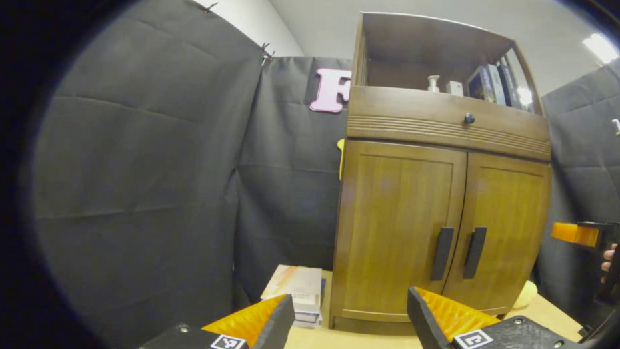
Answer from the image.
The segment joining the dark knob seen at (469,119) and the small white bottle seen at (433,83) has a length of 34.4cm.
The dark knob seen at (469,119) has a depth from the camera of 40.3cm.
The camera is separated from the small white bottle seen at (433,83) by 64.2cm.
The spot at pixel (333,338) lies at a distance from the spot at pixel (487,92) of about 106.5cm.
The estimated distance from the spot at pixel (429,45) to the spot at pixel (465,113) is 49.5cm.
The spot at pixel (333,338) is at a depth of 46.3cm.
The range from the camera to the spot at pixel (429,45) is 62.6cm.
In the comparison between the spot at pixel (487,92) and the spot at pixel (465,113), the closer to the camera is the spot at pixel (465,113).
